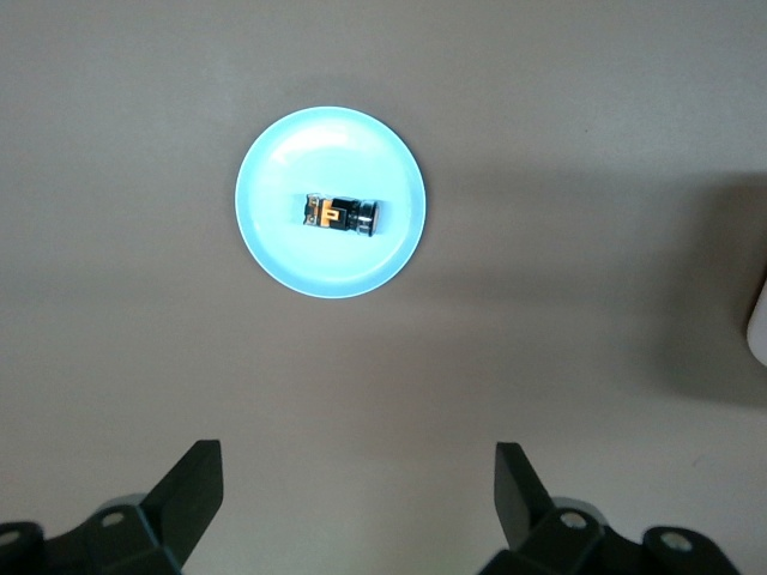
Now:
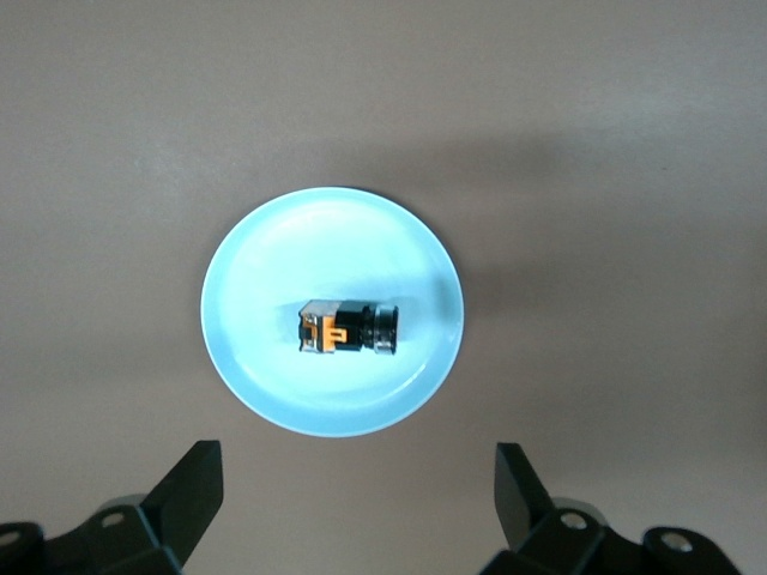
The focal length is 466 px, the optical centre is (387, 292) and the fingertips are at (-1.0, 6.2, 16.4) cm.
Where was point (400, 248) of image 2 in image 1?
[386, 161]
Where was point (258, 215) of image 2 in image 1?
[287, 120]
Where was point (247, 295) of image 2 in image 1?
[270, 182]
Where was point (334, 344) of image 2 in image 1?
[329, 221]
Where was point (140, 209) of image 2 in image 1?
[201, 106]
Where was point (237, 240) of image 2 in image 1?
[269, 138]
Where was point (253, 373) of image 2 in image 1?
[267, 242]
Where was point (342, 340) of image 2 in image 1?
[335, 219]
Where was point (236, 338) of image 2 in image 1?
[258, 213]
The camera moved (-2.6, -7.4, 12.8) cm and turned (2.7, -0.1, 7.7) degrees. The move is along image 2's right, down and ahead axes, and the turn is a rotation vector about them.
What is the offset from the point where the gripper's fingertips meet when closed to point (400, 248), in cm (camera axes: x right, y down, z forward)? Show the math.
Same point in image 1: (386, 161)
Lens distortion: small
With the camera's turn undone = (386, 161) rotated by (-2.7, 0.1, -7.7) degrees = (371, 186)
Disparity in y = 186 - 248 = -62 px
Pixels from centre = 186 - 292 = -106 px
Depth = (focal length * move down - pixels from centre * move ahead) / disparity = (466 * (-7.4) - (-106) * 12.8) / (-62) = (-3448.4 - (-1356.8)) / (-62) = -2091.6 / (-62) = 33.7 cm
Right of the camera = (x - centre x) * depth / focal length = (400 - 387) * 33.7 / 466 = 0.9 cm
Down from the camera = (y - centre y) * depth / focal length = (248 - 292) * 33.7 / 466 = -3.2 cm
Offset = (right, down, depth) - fingertips = (0.9, -3.2, 33.7) - (-1.0, 6.2, 16.4) = (1.9, -9.4, 17.3) cm
Would closing now pinch that exact spot? no
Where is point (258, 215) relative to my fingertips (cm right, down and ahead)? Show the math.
Same point in image 1: (287, 120)
Lens distortion: small
With the camera's turn undone = (287, 120) rotated by (-2.7, 0.1, -7.7) degrees = (269, 159)
Disparity in y = 159 - 215 = -56 px
Pixels from centre = 159 - 292 = -133 px
Depth = (focal length * move down - pixels from centre * move ahead) / disparity = (466 * (-7.4) - (-133) * 12.8) / (-56) = (-3448.4 - (-1702.4)) / (-56) = -1746 / (-56) = 31.2 cm
Right of the camera = (x - centre x) * depth / focal length = (258 - 387) * 31.2 / 466 = -8.6 cm
Down from the camera = (y - centre y) * depth / focal length = (215 - 292) * 31.2 / 466 = -5.2 cm
Offset = (right, down, depth) - fingertips = (-8.6, -5.2, 31.2) - (-1.0, 6.2, 16.4) = (-7.6, -11.4, 14.8) cm
Would closing now pinch that exact spot? no
